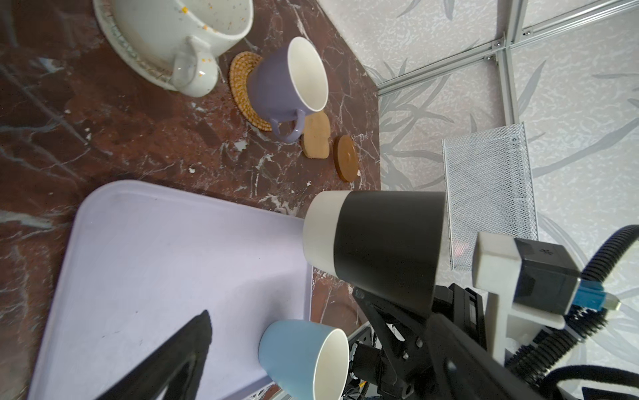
- I need the width of the purple mug @ <287, 86>. [inches] Answer in JSON.
- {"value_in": 4.6}
- Need to know the nearer one: the purple mug @ <287, 86> or the brown coaster @ <347, 163>. Answer in JSON.
- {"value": "purple mug"}
- Kindly provide the distance between the purple mug @ <287, 86> and the brown coaster @ <347, 163>. [inches] Answer in JSON.
- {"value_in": 11.8}
